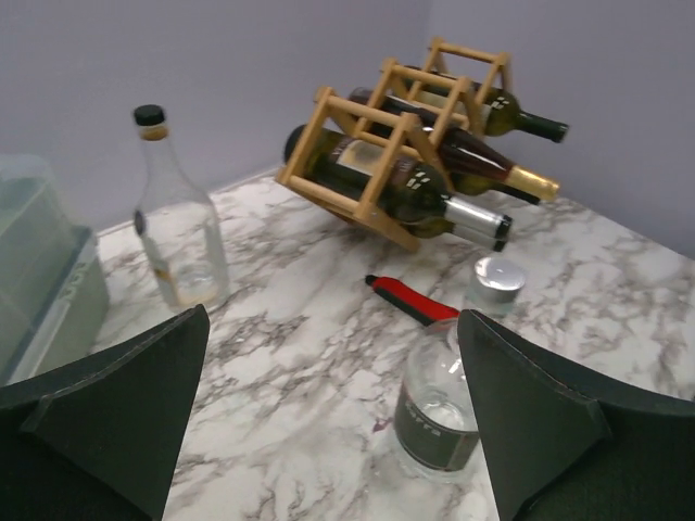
Q1. Between the spot at (108,435) and the spot at (75,180), which is nearer the lens?
1. the spot at (108,435) 2. the spot at (75,180)
A1. 1

Q2. Compute the depth of the spot at (496,468) in camera coordinates.
1. 2.7 inches 2. 4.4 inches
A2. 2

Q3. The spot at (143,216) and the spot at (582,268): which is further from the camera?
1. the spot at (143,216) 2. the spot at (582,268)
A3. 2

Q4. Is the distance from the camera to the spot at (402,470) greater than the distance to the spot at (159,419)?
1. No 2. Yes
A4. 2

